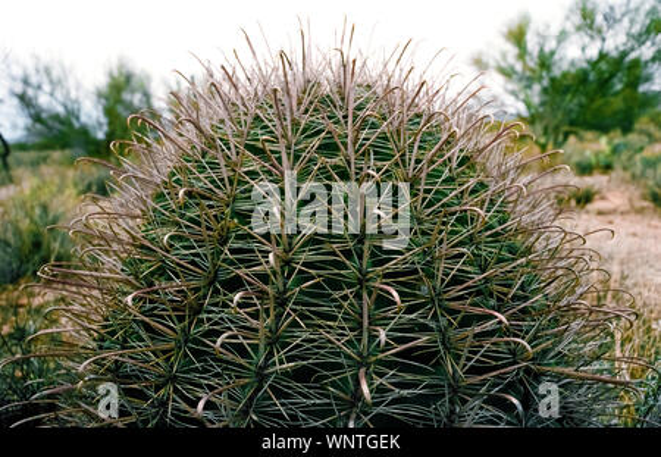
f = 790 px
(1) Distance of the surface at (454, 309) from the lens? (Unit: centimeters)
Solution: 68.6
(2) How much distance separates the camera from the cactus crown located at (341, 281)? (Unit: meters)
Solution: 0.674
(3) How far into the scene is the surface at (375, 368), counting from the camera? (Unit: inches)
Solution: 25.6
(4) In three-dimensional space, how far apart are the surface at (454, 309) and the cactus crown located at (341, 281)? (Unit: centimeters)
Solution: 10.2
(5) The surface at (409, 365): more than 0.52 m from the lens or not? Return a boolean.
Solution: True
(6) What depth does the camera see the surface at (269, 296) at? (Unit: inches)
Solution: 25.7
